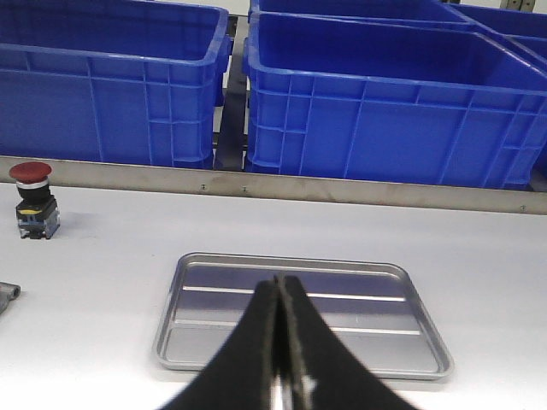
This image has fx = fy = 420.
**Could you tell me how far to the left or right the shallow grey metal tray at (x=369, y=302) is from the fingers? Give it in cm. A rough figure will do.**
That's 9 cm right.

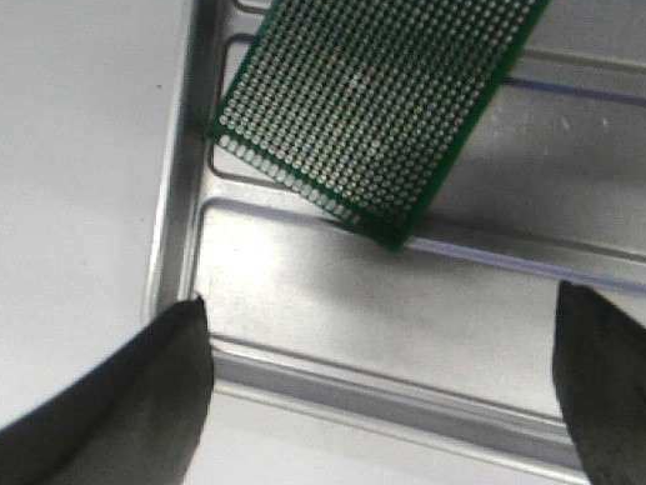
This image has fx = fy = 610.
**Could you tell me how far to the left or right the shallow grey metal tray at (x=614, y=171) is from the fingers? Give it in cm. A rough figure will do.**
That's 6 cm right.

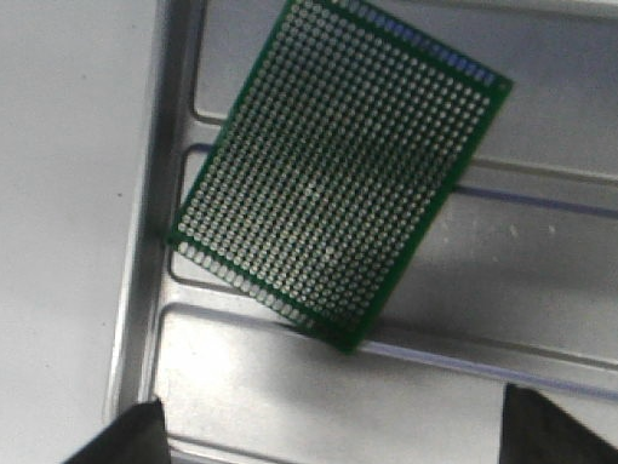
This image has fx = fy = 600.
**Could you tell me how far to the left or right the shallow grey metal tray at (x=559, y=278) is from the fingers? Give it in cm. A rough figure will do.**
That's 6 cm right.

